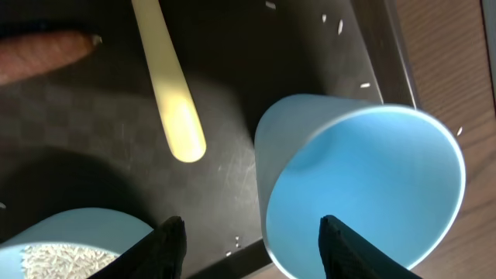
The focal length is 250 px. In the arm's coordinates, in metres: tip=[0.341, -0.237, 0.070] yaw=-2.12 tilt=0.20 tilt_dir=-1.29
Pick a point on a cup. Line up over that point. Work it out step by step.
Cup: pixel (360, 163)
Spot straight below the gripper: (232, 156)
Offset right in the image ≈ 0.066 m
Offset up in the image ≈ 0.010 m (measured in the arm's xy plane; from this camera angle, the point appears below the landing spot)
Image right, in the arm's axes = (cos(yaw), sin(yaw)) = (cos(-2.12), sin(-2.12)) = (-0.522, -0.853)
Image up, in the arm's axes = (-sin(yaw), cos(yaw)) = (0.853, -0.522)
Move = offset right * image right + offset up * image up = 0.066 * (-0.522, -0.853) + 0.010 * (0.853, -0.522) = (-0.026, -0.062) m
Goal = tip + move = (0.341, -0.237) + (-0.026, -0.062) = (0.315, -0.299) m
Distance to move = sqrt((-0.026)^2 + (-0.062)^2) = 0.067 m
Lined up already (within 0.02 m)? 0.067 >= 0.02, so no
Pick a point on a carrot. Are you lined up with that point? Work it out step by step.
Carrot: pixel (35, 53)
Spot straight below the gripper: (232, 156)
Offset right in the image ≈ -0.096 m
Offset up in the image ≈ 0.063 m
Image right, in the arm's axes = (cos(yaw), sin(yaw)) = (cos(-2.12), sin(-2.12)) = (-0.522, -0.853)
Image up, in the arm's axes = (-sin(yaw), cos(yaw)) = (0.853, -0.522)
Move = offset right * image right + offset up * image up = -0.096 * (-0.522, -0.853) + 0.063 * (0.853, -0.522) = (0.104, 0.049) m
Goal = tip + move = (0.341, -0.237) + (0.104, 0.049) = (0.445, -0.188) m
Distance to move = sqrt(0.104^2 + 0.049^2) = 0.115 m
Lined up (within 0.02 m)? 0.115 >= 0.02, so no
